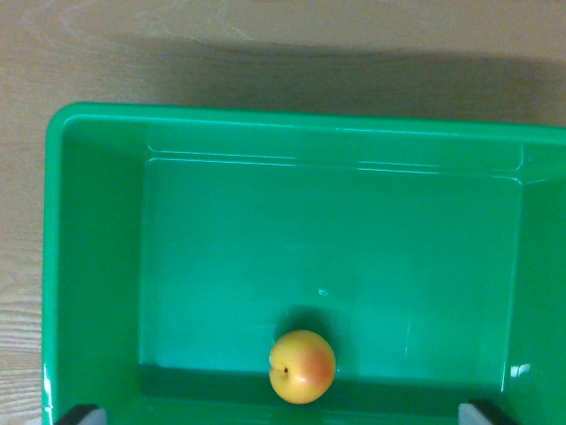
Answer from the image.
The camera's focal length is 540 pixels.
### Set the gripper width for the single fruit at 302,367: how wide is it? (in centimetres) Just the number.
5.7

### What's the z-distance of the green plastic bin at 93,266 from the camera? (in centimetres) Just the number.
42.9

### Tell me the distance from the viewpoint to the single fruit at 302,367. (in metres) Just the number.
0.460

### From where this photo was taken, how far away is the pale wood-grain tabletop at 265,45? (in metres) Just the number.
0.490

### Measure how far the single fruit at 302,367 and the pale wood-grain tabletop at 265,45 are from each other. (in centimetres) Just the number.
28.5

